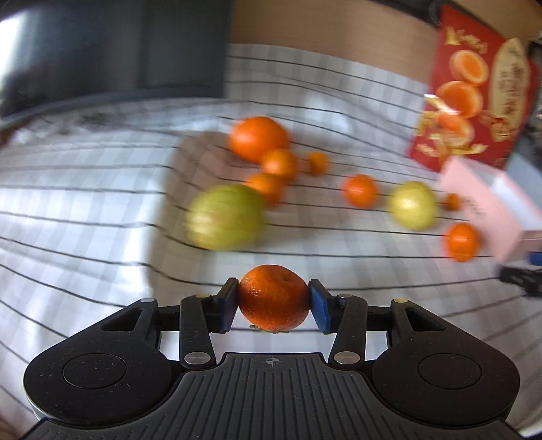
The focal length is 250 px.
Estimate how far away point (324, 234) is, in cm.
26.5
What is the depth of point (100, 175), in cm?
24.3
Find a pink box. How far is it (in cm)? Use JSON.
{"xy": [487, 210], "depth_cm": 25.4}
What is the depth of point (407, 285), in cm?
22.3
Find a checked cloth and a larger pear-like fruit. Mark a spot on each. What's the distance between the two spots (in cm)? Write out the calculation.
Checked cloth: at (84, 210), depth ≈ 21.8 cm
Larger pear-like fruit: at (225, 217), depth ≈ 19.8 cm
Difference across the image ≈ 16.5 cm
Depth difference = 21.8 - 19.8 = 2.0 cm
Total distance = √(difference across the image² + depth difference²) = √(16.5² + 2.0²) = 16.6 cm
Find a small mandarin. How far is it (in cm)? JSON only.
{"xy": [273, 297], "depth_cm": 12.5}
